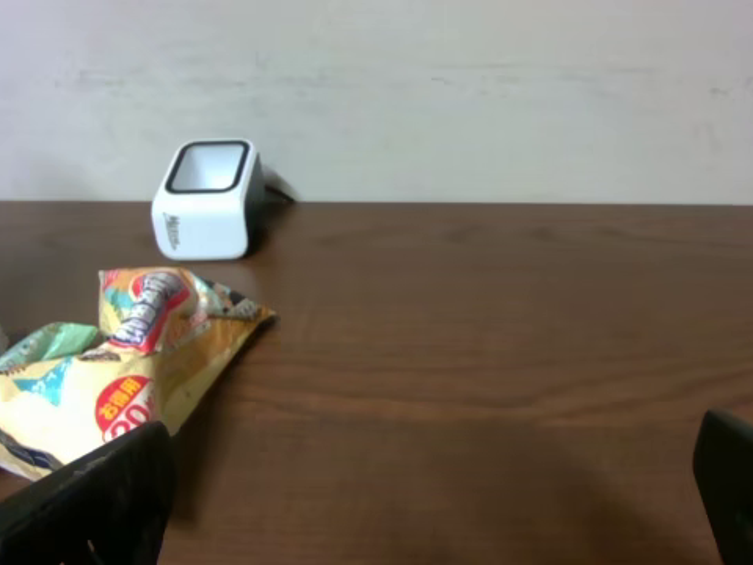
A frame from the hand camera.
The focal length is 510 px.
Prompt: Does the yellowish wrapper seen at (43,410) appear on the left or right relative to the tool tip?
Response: Left

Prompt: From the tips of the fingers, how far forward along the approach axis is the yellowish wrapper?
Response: 10.9 cm

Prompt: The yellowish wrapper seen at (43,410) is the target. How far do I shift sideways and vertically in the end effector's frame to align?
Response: 17.3 cm left and 7.6 cm down

